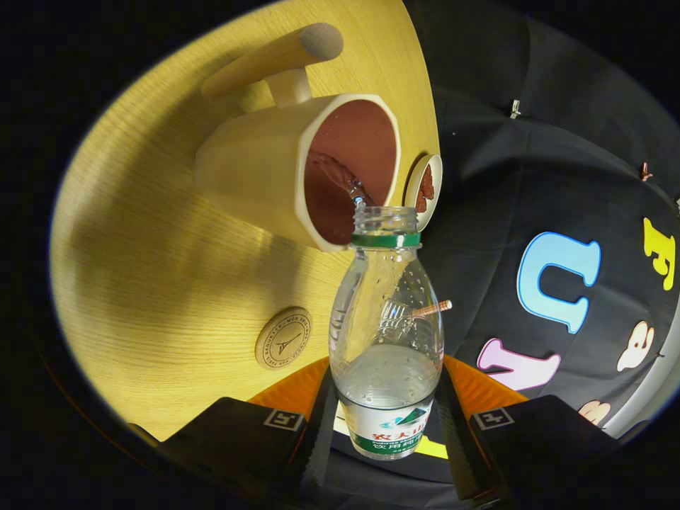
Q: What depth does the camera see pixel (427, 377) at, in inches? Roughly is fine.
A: about 4 in
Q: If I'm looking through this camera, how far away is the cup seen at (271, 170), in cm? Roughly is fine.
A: about 6 cm
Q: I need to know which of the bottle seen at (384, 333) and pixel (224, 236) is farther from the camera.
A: pixel (224, 236)
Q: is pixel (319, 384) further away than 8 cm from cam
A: yep
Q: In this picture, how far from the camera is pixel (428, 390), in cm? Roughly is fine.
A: about 9 cm
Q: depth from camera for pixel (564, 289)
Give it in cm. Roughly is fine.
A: about 41 cm
